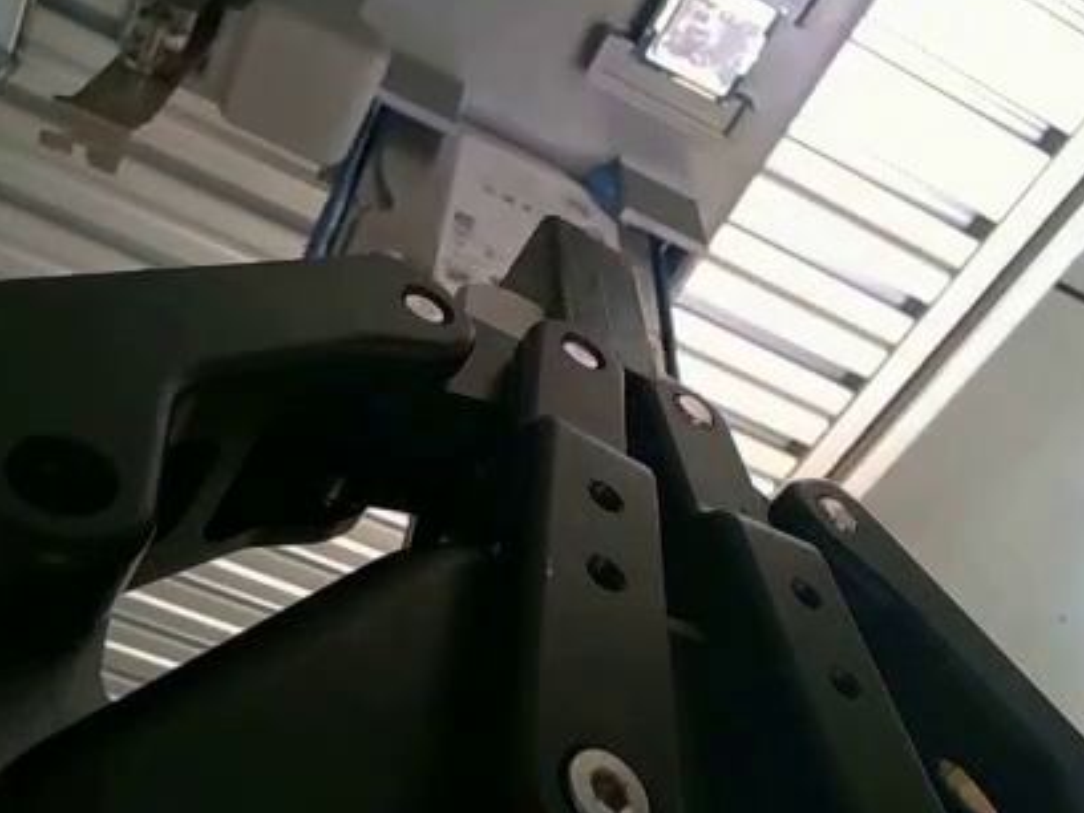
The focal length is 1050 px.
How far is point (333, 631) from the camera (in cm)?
7.4
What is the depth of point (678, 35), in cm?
33.4
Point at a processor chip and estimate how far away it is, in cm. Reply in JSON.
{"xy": [713, 27], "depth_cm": 33.3}
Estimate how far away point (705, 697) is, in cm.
8.4
